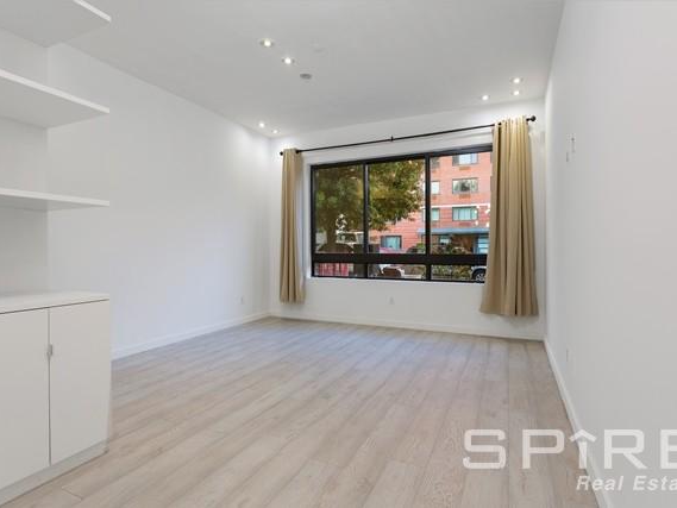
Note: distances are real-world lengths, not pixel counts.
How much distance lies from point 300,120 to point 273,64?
1.52 meters

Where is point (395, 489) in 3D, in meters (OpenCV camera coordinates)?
(0.25, 1.04, 1.62)

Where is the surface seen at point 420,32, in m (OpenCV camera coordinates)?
(0.67, -1.80, 2.98)

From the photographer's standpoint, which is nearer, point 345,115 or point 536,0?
point 536,0

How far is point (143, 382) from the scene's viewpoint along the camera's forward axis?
2.94 metres

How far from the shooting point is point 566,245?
2553 millimetres

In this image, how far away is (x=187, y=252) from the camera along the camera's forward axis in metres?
4.38

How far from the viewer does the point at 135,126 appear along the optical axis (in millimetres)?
3744

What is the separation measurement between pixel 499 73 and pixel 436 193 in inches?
64.7

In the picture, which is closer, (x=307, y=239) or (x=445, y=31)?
(x=445, y=31)

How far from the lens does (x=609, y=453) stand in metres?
1.46

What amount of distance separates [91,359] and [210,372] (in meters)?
1.40

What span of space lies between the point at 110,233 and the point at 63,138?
35.4 inches

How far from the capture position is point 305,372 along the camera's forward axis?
3179mm

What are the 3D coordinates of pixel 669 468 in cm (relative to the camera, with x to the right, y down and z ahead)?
(87, 56, 96)

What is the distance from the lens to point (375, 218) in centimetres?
534

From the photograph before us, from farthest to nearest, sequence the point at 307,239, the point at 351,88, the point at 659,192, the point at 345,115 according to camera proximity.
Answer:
the point at 307,239 > the point at 345,115 > the point at 351,88 > the point at 659,192

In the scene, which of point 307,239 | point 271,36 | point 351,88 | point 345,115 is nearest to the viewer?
point 271,36

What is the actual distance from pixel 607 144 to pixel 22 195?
243 cm

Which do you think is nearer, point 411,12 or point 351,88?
point 411,12

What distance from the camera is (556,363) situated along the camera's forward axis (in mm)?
3096

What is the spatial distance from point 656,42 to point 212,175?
4.50 metres

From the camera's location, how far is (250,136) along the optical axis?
5.41 meters
